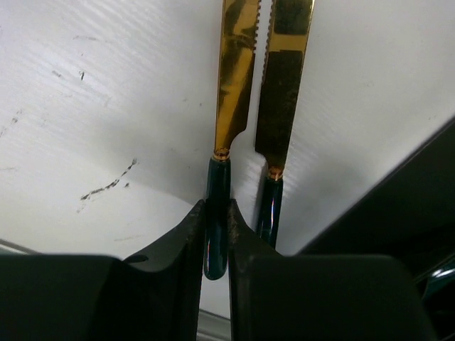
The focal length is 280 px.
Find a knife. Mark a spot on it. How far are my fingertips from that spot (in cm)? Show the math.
Where the fingertips would meet: at (216, 204), depth ≈ 14.9 cm
Knife: at (291, 14), depth ≈ 10.4 cm
Ahead = object depth − fingertip depth = 10.4 − 14.9 = -4.5 cm
Right of the fingertips ≈ 3.0 cm
Down from the fingertips ≈ -7.6 cm
Total distance = √(ahead² + right² + down²) = √((-4.5)² + 3.0² + (-7.6)²) = 9.3 cm
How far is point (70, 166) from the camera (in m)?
0.135
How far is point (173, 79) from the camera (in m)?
0.116
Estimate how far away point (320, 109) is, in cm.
12.5
